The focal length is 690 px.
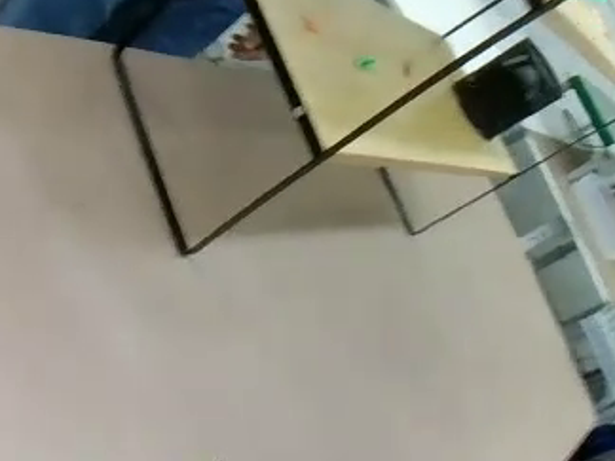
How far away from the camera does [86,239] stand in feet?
1.609

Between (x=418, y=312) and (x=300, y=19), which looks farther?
(x=418, y=312)

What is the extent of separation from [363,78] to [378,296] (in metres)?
0.272

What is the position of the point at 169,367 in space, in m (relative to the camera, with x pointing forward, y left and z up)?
(0.495, 0.103, -0.099)

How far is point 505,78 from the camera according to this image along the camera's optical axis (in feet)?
2.378

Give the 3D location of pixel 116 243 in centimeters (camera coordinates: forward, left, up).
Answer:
(51.3, 14.6, -0.9)

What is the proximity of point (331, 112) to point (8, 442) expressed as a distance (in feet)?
1.040

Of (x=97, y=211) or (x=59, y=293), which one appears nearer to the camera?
(x=59, y=293)

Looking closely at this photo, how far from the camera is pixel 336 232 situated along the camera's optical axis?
0.750m

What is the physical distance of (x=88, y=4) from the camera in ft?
2.818

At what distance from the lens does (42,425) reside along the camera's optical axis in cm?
39.5

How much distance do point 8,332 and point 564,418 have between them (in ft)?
2.816

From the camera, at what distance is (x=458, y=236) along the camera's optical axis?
996 millimetres

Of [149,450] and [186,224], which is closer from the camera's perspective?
[149,450]

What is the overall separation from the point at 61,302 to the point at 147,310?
0.073 meters

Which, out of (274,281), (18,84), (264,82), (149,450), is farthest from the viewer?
(264,82)

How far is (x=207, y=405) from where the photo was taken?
0.503m

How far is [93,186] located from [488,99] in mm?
440

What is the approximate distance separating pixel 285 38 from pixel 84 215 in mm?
199

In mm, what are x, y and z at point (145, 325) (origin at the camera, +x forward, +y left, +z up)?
(497, 121, -69)

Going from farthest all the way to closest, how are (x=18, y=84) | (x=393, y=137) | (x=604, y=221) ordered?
(x=604, y=221)
(x=393, y=137)
(x=18, y=84)

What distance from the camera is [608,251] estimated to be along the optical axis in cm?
201.9

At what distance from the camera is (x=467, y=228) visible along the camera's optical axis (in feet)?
3.400
